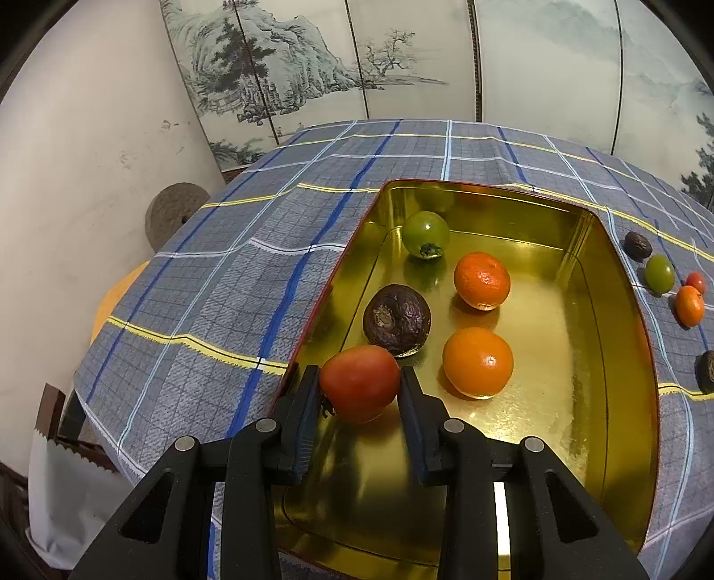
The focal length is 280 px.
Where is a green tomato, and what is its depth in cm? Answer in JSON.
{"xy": [425, 232], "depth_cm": 18.3}
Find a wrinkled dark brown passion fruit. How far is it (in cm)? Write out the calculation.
Position in the image: (397, 315)
Edge pixels: (368, 303), (427, 336)
Span in the image = √((427 − 368)² + (336 − 303)²) = 68 px
Actual span ≈ 3.8 cm
Distance from the camera = focal length × actual span / span in the image = 280 × 3.8 / 68 = 15.6 cm
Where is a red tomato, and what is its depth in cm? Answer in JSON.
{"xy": [360, 379], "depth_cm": 9.9}
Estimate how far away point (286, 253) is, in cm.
24.0
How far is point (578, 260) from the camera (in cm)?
17.7
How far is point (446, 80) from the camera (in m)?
0.637
